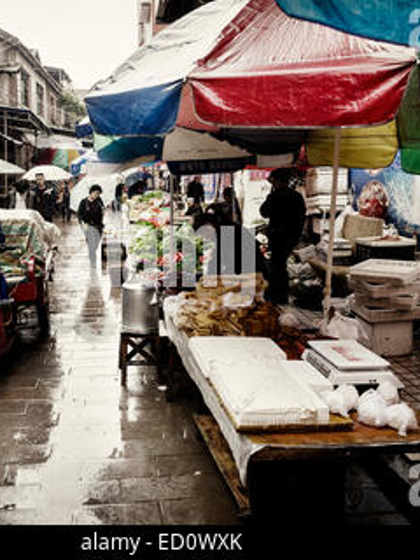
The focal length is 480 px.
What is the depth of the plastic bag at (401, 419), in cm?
293.0
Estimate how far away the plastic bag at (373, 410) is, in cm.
301.6
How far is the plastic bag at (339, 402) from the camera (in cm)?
312.9
